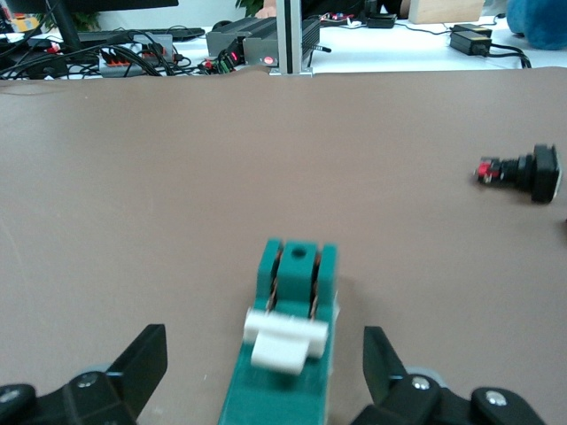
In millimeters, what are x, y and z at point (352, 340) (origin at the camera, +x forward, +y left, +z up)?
(202, -39, -73)

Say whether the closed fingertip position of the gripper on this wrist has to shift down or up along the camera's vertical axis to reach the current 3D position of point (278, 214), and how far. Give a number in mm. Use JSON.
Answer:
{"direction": "up", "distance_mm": 64}

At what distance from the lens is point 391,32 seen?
38.94 inches

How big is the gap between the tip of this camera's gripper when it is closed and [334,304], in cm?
4.7

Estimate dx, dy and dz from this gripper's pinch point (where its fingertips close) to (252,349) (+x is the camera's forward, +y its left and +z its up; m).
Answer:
(0.003, 0.006, -0.003)

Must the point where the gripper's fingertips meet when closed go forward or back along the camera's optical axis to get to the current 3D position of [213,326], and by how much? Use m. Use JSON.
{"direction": "forward", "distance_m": 0.050}

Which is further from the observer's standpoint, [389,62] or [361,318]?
[389,62]

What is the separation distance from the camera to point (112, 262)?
26.4cm

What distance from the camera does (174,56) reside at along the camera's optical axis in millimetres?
803

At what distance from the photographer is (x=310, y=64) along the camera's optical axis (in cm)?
73.5

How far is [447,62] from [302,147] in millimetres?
486

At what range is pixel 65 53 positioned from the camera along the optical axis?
2.800 feet

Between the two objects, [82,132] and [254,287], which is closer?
[254,287]

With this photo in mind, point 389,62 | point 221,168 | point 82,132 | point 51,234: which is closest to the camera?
point 51,234

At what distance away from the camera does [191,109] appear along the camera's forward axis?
0.527 meters

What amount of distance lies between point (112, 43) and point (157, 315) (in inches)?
31.03

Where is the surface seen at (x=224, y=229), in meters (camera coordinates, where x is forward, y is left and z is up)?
(0.289, 0.052, -0.011)

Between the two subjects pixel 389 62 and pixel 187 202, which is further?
pixel 389 62

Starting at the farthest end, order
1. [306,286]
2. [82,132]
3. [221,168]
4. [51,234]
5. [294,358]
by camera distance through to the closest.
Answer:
[82,132]
[221,168]
[51,234]
[306,286]
[294,358]

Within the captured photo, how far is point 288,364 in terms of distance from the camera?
5.80 inches

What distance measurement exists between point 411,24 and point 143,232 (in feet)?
3.687

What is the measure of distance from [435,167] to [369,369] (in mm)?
270

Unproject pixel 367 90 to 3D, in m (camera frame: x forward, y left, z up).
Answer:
(0.552, -0.131, 0.203)

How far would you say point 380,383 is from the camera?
12.2 centimetres

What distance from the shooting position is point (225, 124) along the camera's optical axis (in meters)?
0.471

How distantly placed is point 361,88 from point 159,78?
39.9 centimetres

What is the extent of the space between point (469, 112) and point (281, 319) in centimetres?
43.2
